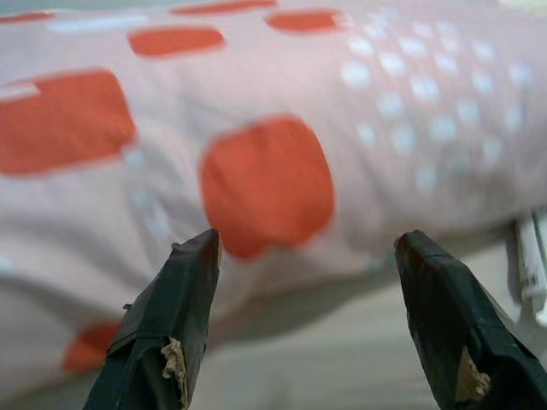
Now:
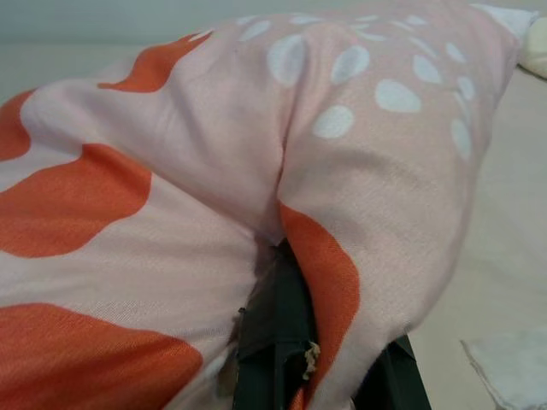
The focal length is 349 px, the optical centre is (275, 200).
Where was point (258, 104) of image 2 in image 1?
out of view
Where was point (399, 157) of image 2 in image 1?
out of view
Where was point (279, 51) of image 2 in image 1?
out of view
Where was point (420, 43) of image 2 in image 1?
out of view
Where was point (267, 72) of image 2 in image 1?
out of view
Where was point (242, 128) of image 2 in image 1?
out of view
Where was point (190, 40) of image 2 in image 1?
out of view
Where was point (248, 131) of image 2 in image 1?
out of view
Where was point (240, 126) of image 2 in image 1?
out of view
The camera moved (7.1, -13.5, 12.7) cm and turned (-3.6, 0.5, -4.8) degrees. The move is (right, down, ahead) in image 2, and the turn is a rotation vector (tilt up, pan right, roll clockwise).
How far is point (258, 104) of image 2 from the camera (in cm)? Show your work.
Same point in image 1: out of view, so can't triangulate
Depth ≈ 10.3 cm
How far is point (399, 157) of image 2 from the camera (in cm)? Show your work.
Same point in image 1: out of view, so can't triangulate
Depth ≈ 8.1 cm
